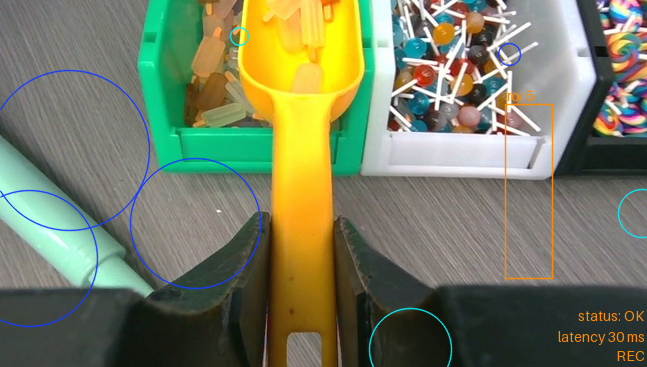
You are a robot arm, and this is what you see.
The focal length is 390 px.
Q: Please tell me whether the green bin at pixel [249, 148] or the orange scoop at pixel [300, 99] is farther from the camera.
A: the green bin
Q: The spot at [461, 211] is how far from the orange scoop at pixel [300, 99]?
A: 15.6 centimeters
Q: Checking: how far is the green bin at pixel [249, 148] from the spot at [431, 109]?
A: 12.6 centimeters
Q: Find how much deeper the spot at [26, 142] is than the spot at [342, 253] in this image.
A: 14.3 centimeters
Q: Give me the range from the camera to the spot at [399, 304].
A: 6.9 centimeters
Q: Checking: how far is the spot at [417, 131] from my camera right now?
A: 25.0 centimeters
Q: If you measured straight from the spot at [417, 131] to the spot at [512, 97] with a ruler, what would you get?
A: 7.1 centimeters
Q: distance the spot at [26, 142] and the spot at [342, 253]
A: 25.7 centimeters
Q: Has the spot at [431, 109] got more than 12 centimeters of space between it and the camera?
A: yes
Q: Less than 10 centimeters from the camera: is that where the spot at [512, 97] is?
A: no
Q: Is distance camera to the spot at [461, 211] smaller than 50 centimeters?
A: yes
